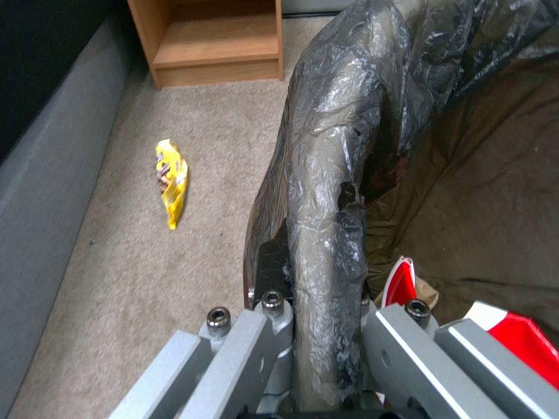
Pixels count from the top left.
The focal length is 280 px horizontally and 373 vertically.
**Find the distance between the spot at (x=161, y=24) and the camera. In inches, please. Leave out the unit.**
35.2

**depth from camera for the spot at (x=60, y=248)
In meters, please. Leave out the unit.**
0.569

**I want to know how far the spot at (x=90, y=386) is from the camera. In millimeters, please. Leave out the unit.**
470

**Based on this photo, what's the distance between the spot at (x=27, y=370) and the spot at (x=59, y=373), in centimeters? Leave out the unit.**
5.6

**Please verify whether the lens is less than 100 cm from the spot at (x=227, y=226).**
yes

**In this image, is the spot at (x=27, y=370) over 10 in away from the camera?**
yes

